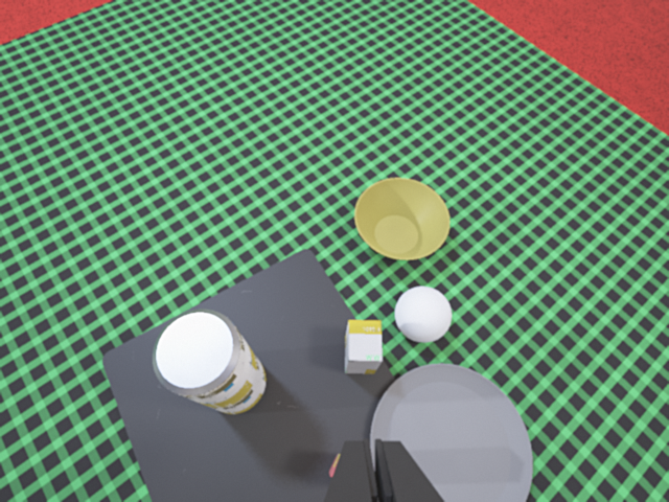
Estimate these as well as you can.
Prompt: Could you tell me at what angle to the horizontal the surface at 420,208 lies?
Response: 56°.

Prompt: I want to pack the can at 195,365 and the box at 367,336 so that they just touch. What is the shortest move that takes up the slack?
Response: 7 centimetres.

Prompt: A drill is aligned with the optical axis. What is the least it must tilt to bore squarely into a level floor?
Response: 26°.

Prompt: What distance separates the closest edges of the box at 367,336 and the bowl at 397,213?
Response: 7 centimetres.

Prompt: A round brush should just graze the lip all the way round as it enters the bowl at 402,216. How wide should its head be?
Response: 9 centimetres.

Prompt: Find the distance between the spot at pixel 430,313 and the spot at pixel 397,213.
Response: 14 centimetres.

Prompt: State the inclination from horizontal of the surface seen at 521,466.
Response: 28°.

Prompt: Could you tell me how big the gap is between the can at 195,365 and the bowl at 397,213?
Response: 14 centimetres.

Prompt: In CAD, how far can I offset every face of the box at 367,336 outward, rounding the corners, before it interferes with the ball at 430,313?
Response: 2 centimetres.

